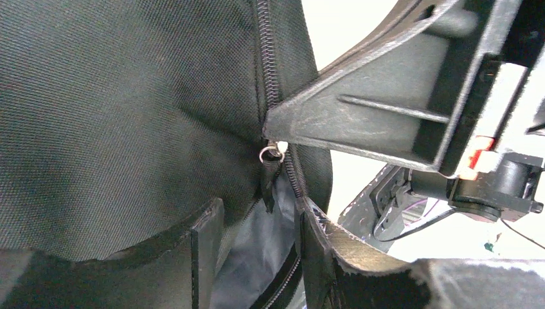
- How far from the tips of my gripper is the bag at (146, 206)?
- 6.4 centimeters
